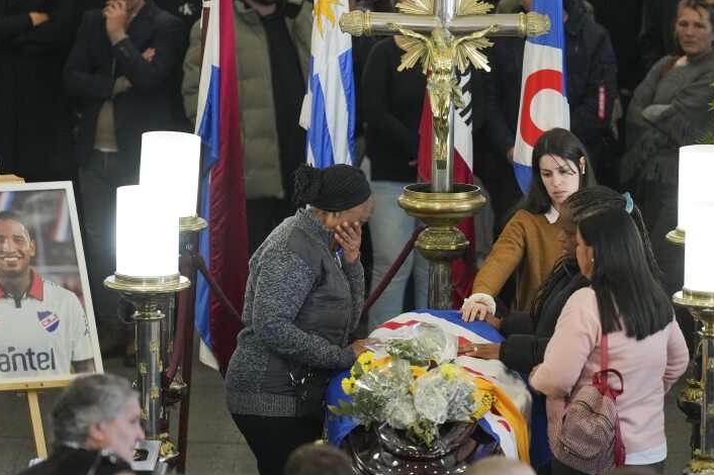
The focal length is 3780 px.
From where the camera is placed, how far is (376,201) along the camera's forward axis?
20788 mm

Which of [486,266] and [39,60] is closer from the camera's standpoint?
[486,266]

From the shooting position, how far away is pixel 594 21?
70.0ft

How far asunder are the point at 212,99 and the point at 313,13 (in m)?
1.26

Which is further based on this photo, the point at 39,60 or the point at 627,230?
the point at 39,60

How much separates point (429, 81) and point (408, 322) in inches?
42.1

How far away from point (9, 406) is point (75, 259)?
3.52 meters

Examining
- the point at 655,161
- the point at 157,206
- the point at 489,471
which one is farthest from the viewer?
the point at 655,161

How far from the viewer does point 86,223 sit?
21.9m

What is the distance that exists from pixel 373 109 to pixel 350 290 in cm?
562

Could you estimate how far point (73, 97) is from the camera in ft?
71.5

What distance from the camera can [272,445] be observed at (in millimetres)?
14742

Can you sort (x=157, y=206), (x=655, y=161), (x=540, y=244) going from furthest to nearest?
(x=655, y=161)
(x=540, y=244)
(x=157, y=206)

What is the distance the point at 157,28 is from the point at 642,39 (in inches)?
119

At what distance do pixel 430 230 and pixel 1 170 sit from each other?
685 cm

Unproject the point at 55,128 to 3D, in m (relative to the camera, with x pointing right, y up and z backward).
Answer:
(-1.75, 0.63, -22.02)

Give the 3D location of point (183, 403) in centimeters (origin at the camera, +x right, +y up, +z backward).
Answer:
(-74, -71, -1609)

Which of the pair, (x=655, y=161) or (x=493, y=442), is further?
(x=655, y=161)

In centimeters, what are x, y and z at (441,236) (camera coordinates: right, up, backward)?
(35, 0, -1561)

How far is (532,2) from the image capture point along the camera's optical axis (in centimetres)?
2018

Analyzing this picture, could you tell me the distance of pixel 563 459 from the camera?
13557mm

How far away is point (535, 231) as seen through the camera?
51.1 feet

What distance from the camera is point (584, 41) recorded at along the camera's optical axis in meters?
21.1
